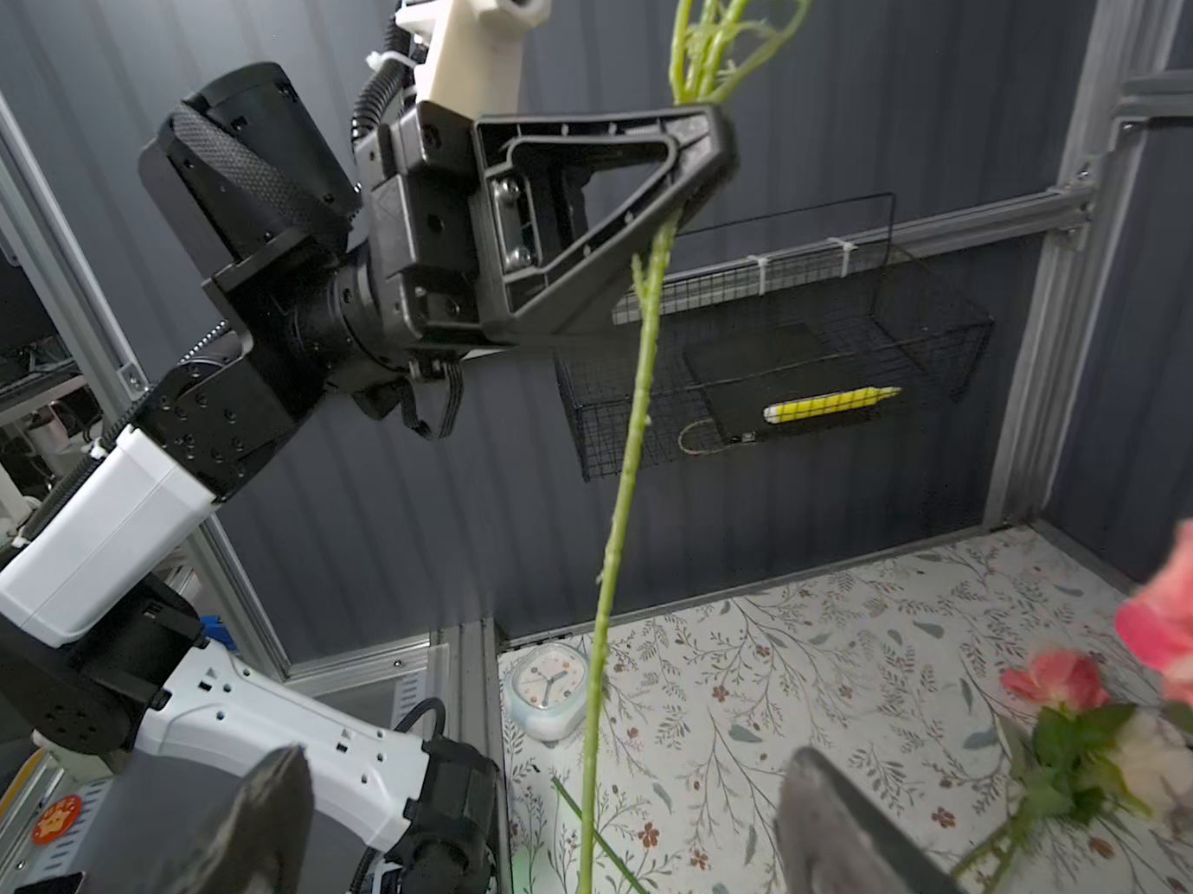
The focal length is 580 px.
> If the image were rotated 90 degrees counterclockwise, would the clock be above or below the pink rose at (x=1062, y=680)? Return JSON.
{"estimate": "below"}
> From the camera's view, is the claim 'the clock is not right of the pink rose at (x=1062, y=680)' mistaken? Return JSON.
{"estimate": "no"}
